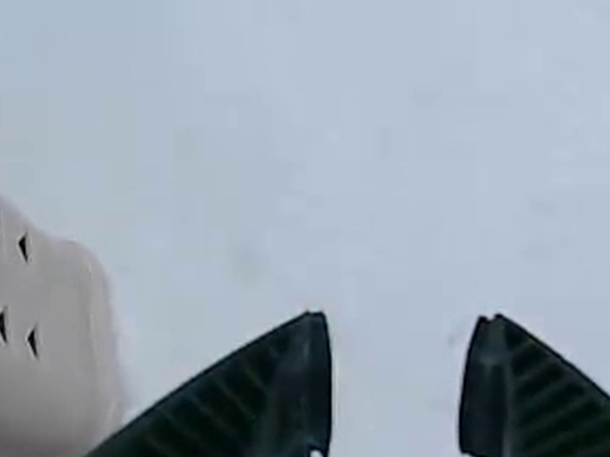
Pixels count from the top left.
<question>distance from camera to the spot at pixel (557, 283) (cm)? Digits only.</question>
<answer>27.8</answer>
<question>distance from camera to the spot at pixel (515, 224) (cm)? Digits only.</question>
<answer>28.7</answer>
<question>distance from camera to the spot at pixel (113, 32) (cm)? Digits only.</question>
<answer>34.6</answer>
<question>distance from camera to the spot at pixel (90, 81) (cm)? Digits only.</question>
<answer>34.1</answer>
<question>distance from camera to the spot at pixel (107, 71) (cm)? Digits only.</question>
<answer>34.1</answer>
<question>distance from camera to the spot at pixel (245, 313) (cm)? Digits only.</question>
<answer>29.7</answer>
